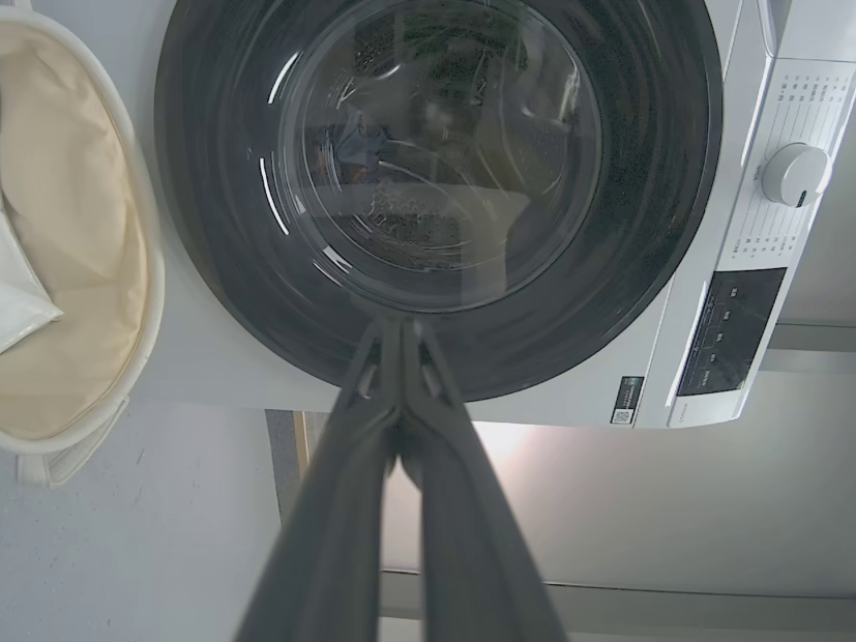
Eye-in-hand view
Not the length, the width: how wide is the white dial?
About 0.045 m.
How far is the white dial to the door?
Roughly 0.497 m.
